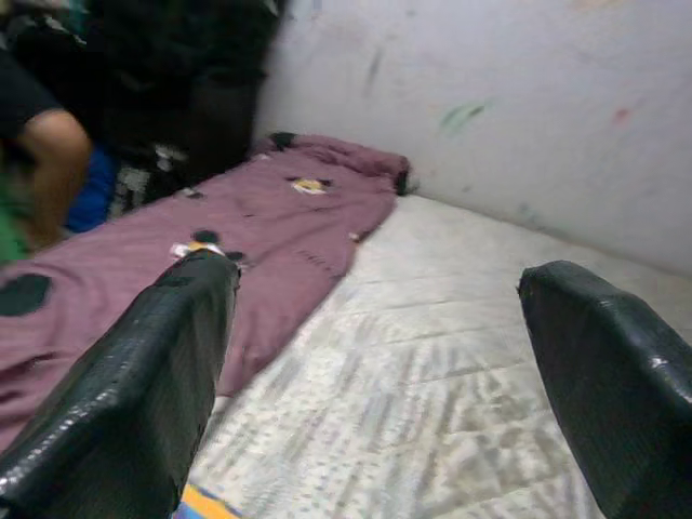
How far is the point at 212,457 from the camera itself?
493mm

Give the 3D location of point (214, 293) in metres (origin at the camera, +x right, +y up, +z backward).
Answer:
(-0.024, -0.008, -0.082)

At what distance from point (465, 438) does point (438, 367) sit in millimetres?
135

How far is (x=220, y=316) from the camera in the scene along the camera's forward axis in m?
0.09

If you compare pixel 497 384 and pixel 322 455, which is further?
pixel 497 384

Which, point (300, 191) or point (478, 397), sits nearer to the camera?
point (478, 397)

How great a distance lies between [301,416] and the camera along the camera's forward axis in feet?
1.86

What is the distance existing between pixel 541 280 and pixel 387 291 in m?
0.79

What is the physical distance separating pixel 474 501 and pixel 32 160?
3.655 feet

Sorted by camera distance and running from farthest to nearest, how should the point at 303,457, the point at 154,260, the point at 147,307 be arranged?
the point at 154,260, the point at 303,457, the point at 147,307

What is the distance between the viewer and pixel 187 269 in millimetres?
82

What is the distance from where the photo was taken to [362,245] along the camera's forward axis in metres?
1.04

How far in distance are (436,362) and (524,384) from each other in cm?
14.6

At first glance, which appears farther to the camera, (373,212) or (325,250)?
(373,212)

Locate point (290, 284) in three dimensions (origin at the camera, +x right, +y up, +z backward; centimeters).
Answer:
(-9.7, -5.6, -78.5)

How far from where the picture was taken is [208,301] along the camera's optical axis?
7.9 centimetres

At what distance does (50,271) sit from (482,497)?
2.305ft

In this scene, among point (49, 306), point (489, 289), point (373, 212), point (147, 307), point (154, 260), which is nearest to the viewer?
point (147, 307)

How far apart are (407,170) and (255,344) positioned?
0.88 metres

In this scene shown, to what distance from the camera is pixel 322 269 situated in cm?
86.1

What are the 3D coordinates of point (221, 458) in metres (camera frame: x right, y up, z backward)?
(-0.139, -0.231, -0.493)

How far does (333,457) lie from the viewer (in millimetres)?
523

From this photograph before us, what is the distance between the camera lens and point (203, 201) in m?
1.03
